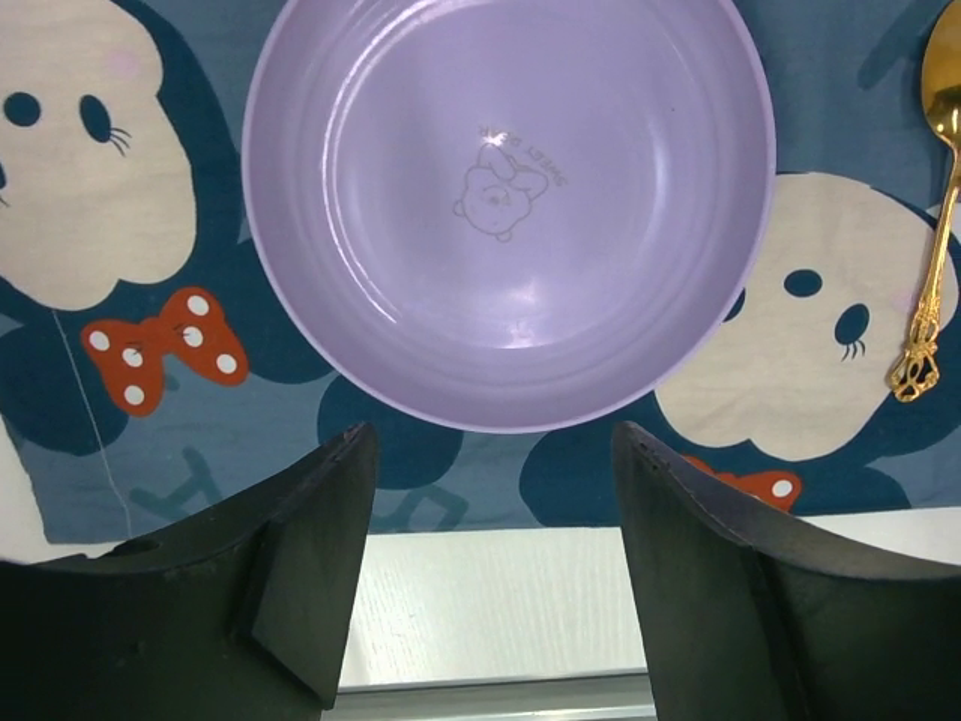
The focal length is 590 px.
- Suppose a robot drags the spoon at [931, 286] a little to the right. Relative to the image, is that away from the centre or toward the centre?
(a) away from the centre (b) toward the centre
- (a) away from the centre
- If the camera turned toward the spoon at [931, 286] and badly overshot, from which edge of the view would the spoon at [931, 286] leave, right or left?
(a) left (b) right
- (a) left
